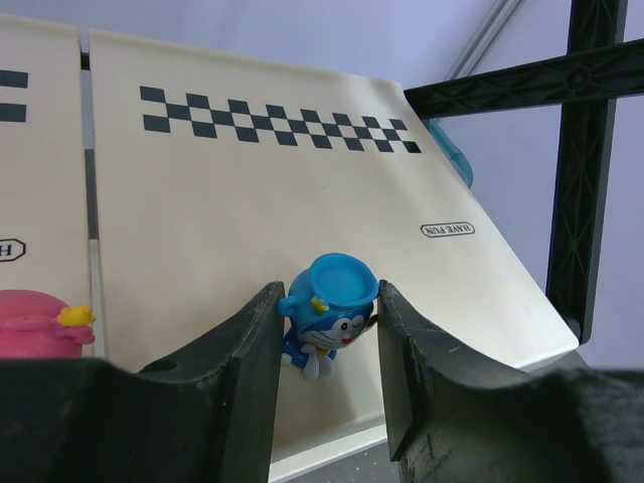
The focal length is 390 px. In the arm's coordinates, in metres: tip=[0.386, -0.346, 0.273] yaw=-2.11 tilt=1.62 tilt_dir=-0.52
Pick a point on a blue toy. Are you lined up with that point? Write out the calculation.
Blue toy: pixel (327, 306)
Where the gripper would land if it went straight down: (329, 292)
Error right in the picture: about -0.009 m
Error up in the picture: about -0.020 m
Picture right, in the arm's axes = (cos(yaw), sin(yaw)) = (cos(-2.11), sin(-2.11)) = (-0.513, -0.858)
Picture up, in the arm's axes = (-sin(yaw), cos(yaw)) = (0.858, -0.513)
Move = error right * picture right + error up * picture up = -0.009 * (-0.513, -0.858) + (-0.020) * (0.858, -0.513) = (-0.013, 0.018) m
New position = tip + move = (0.386, -0.346) + (-0.013, 0.018) = (0.373, -0.328) m
Length of the move = sqrt((-0.013)^2 + 0.018^2) = 0.022 m
Lined up (within 0.02 m)? 0.022 >= 0.02, so no
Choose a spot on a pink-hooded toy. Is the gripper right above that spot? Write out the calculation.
Pink-hooded toy: pixel (41, 326)
Where the gripper would land if it went straight down: (329, 292)
Error right in the picture: about -0.076 m
Error up in the picture: about -0.044 m
Picture right, in the arm's axes = (cos(yaw), sin(yaw)) = (cos(-2.11), sin(-2.11)) = (-0.513, -0.858)
Picture up, in the arm's axes = (-sin(yaw), cos(yaw)) = (0.858, -0.513)
Move = error right * picture right + error up * picture up = -0.076 * (-0.513, -0.858) + (-0.044) * (0.858, -0.513) = (0.001, 0.088) m
New position = tip + move = (0.386, -0.346) + (0.001, 0.088) = (0.387, -0.258) m
Length of the move = sqrt(0.001^2 + 0.088^2) = 0.088 m
Lined up (within 0.02 m)? 0.088 >= 0.02, so no
